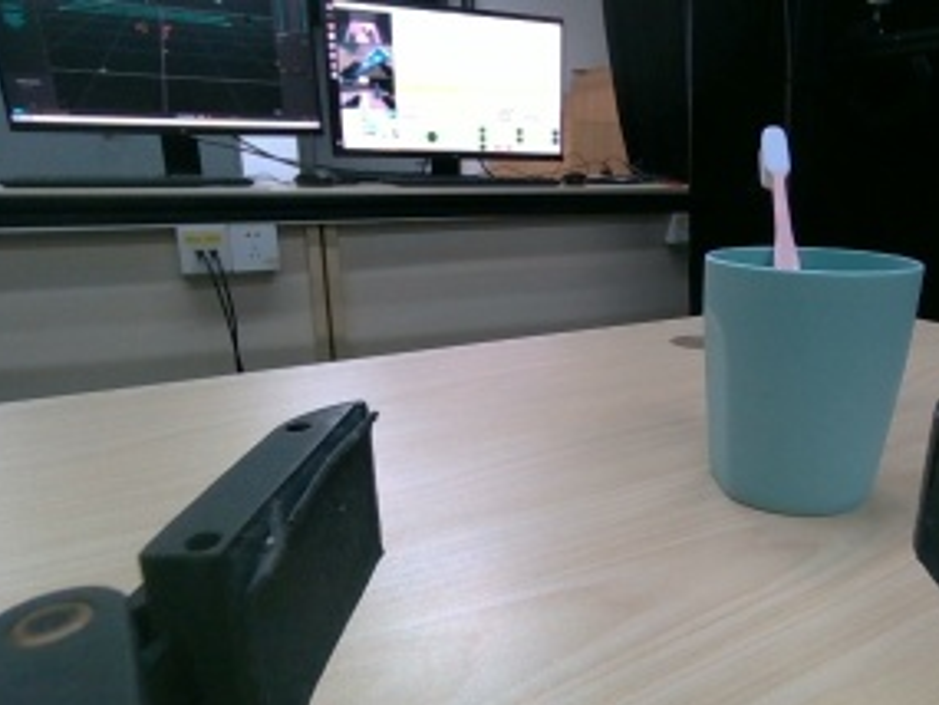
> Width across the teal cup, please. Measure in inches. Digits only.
3.0
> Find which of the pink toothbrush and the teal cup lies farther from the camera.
pink toothbrush
